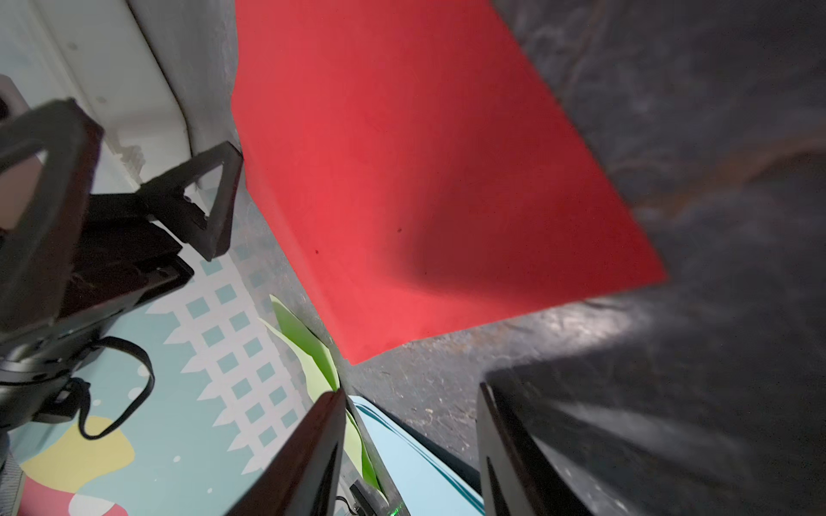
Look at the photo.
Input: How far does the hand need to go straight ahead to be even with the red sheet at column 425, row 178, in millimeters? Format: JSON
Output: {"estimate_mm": 16}
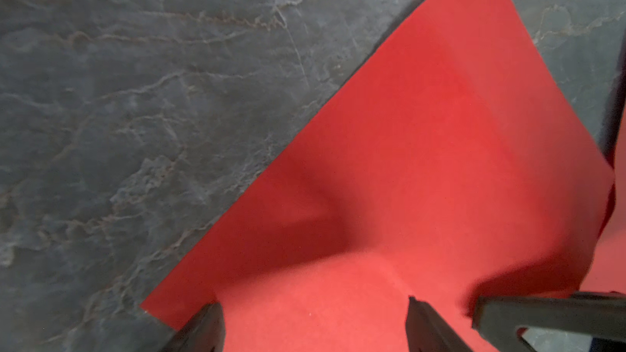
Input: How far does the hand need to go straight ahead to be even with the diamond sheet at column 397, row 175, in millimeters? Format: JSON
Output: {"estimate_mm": 44}
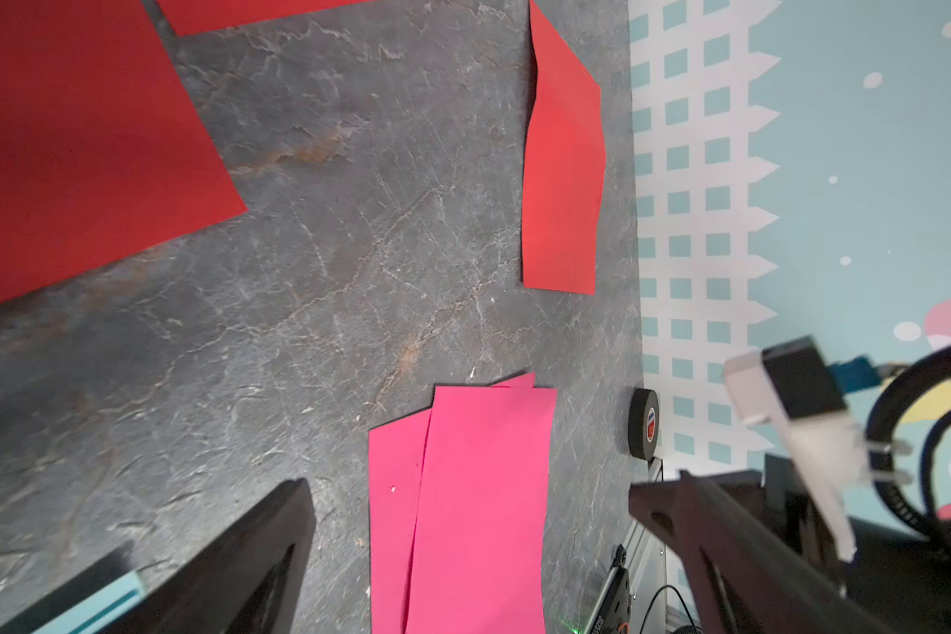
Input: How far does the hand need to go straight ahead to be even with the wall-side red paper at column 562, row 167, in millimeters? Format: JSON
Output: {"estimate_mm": 279}
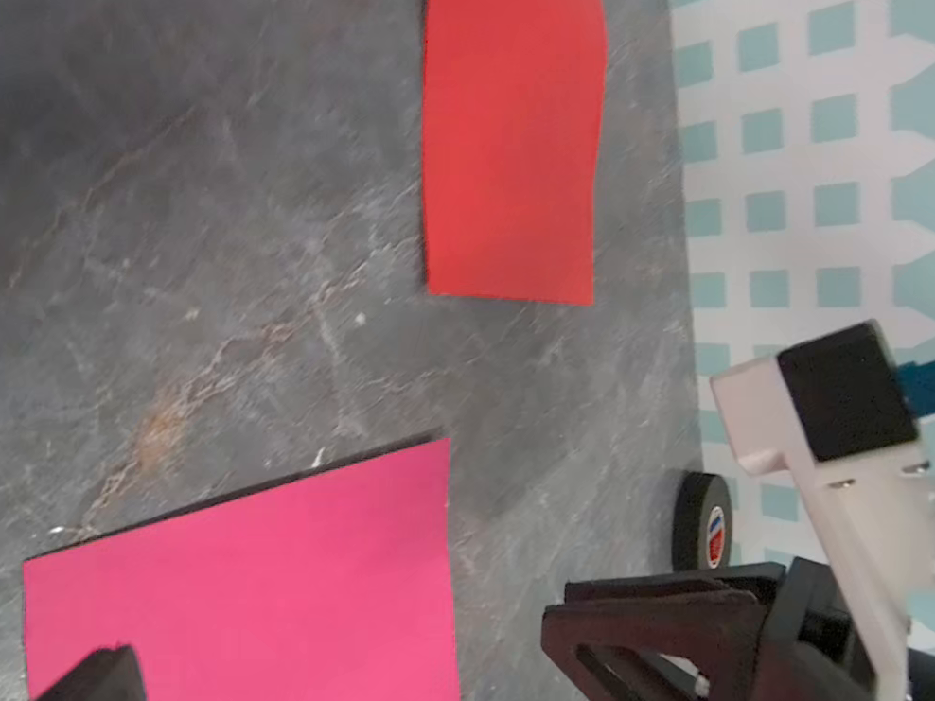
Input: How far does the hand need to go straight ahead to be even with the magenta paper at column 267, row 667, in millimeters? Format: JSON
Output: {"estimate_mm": 67}
